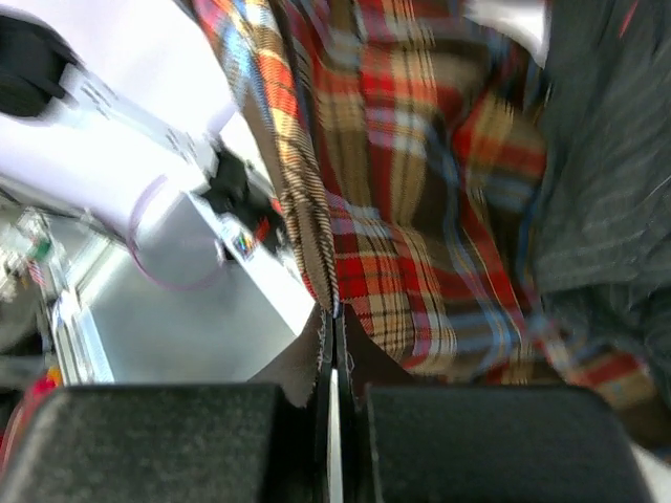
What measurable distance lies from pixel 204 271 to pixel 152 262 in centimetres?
17.2

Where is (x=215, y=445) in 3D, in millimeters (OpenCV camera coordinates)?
(-9, 14, 31)

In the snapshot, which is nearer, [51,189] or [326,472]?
[326,472]

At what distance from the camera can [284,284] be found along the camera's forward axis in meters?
0.635

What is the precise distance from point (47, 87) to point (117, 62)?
0.370m

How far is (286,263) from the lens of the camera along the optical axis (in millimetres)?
649

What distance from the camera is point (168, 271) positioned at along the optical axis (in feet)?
2.633

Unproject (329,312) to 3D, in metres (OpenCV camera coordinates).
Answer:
(-0.003, 0.018, 0.129)

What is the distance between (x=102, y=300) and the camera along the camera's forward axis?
35.01 inches

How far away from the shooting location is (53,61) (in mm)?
429

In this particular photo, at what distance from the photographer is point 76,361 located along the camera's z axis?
33.65 inches

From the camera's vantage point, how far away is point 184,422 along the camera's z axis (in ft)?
0.106

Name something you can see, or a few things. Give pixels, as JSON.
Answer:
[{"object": "plaid shirt", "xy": [419, 210]}]

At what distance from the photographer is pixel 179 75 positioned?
81.6 cm

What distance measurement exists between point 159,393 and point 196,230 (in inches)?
32.19

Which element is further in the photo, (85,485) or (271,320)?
(271,320)

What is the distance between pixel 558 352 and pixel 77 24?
85.0cm

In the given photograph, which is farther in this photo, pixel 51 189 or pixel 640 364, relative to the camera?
pixel 51 189
